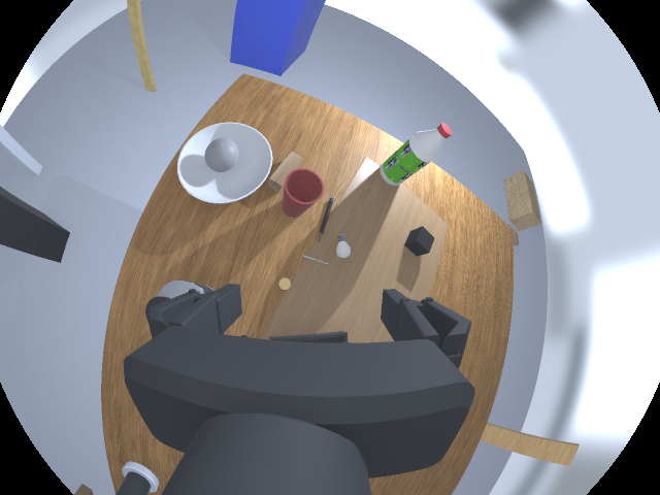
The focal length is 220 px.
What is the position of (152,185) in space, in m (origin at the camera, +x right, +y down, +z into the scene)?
(-1.035, -0.363, 0.963)

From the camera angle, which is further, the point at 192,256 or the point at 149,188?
the point at 149,188

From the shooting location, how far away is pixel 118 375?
230 mm

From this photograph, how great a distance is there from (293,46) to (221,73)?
620 millimetres

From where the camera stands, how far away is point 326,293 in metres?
0.414

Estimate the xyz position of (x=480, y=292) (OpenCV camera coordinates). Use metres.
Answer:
(0.482, 0.144, 0.590)

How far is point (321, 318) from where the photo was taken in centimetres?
40.0

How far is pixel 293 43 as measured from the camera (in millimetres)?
1186

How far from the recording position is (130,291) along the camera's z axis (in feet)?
0.927

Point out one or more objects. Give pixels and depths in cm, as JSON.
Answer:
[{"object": "coin", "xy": [285, 284], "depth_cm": 38.9}, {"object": "bulb", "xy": [342, 248], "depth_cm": 41.6}, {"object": "cup", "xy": [302, 191], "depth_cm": 40.8}, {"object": "block", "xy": [284, 171], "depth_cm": 40.4}, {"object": "pencil", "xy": [325, 218], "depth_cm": 43.7}, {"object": "ball", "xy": [221, 155], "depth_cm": 33.0}]

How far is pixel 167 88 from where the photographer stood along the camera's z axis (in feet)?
3.516

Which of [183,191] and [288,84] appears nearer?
[183,191]

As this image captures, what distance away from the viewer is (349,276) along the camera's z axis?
1.435 feet

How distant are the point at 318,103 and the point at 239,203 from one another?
1.175 ft

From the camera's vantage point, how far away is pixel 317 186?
14.60 inches

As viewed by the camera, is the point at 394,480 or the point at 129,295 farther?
the point at 394,480

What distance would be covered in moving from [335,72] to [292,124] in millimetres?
1842

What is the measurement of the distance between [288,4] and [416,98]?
1.792 metres
